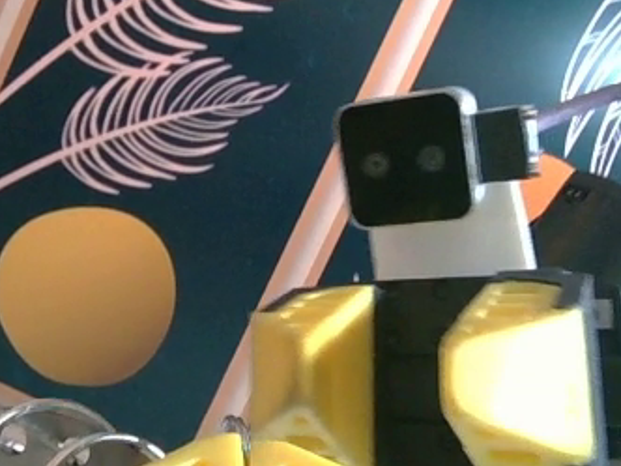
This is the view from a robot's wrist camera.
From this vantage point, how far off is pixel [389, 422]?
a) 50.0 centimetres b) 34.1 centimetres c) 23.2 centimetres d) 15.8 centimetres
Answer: c)
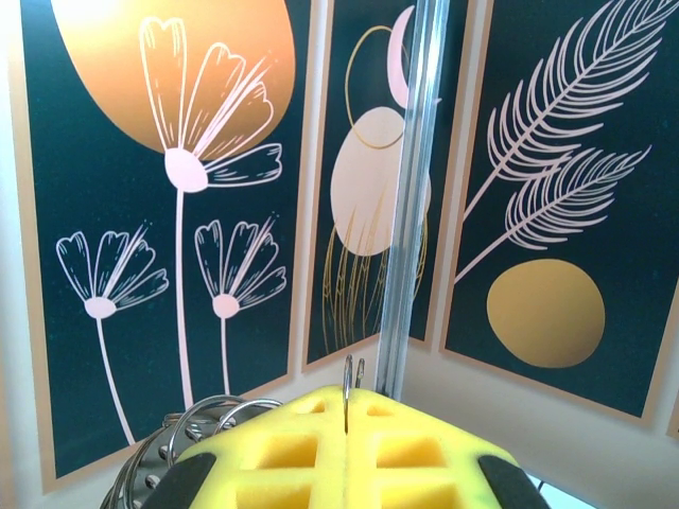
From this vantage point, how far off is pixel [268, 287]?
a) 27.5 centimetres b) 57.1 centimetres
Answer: b)
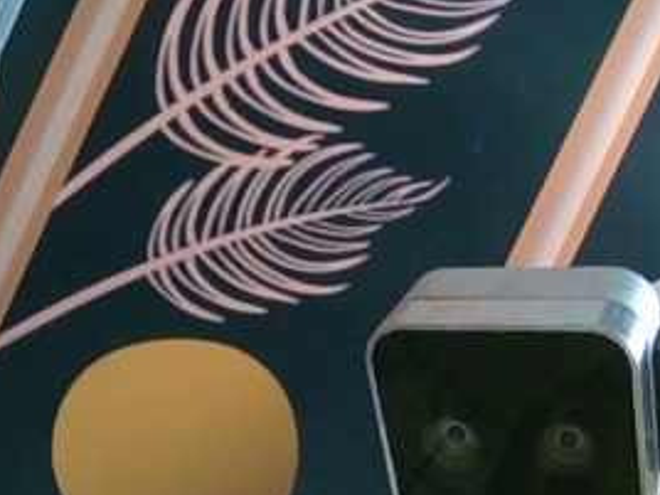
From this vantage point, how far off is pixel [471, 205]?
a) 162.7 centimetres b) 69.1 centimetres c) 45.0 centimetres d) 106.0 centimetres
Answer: b)
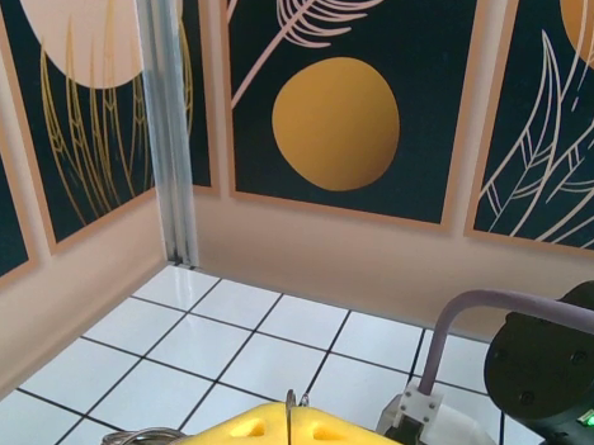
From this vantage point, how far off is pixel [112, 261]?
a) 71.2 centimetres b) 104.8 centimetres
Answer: a)
